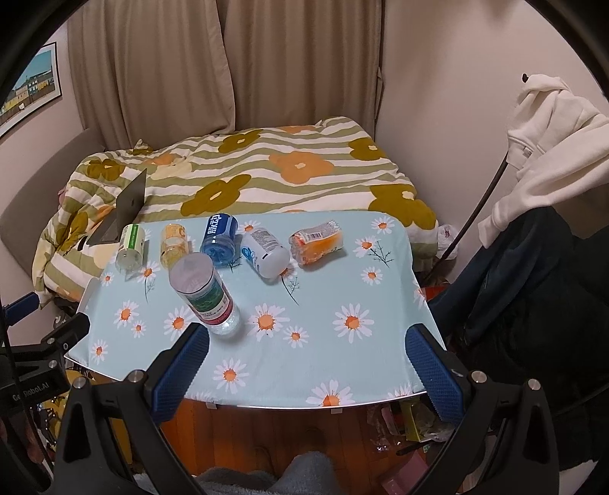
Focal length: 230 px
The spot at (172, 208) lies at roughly 0.836 meters from the camera.
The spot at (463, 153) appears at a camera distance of 0.680 meters.
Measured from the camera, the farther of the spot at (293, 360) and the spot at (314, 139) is the spot at (314, 139).
